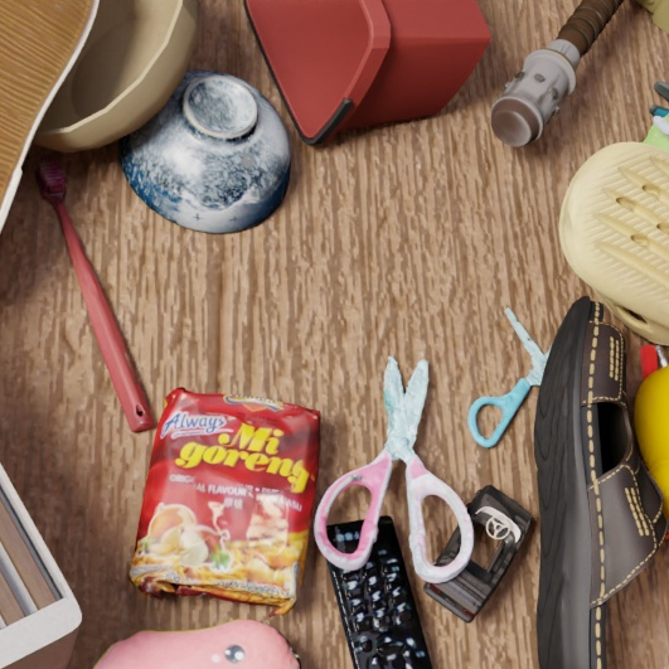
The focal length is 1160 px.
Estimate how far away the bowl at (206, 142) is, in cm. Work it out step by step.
Edges: (120, 152), (291, 152)
Physical span across the line of sight ≈ 11.1 cm
Apparent span = 291 - 120 = 171 px
Distance = focal length × physical span / apparent span = 1160 × 11.1 / 171 = 75.3 cm
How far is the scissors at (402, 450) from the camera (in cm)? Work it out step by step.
Edges: (424, 359), (424, 581)
Physical span across the line of sight ≈ 13.7 cm
Apparent span = 581 - 359 = 222 px
Distance = focal length × physical span / apparent span = 1160 × 13.7 / 222 = 71.6 cm
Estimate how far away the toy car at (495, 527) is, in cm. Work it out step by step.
Edges: (510, 497), (445, 608)
Physical span across the line of sight ≈ 7.8 cm
Apparent span = √((510 - 445)² + (608 - 497)²) = 129 px
Distance = focal length × physical span / apparent span = 1160 × 7.8 / 129 = 70.1 cm
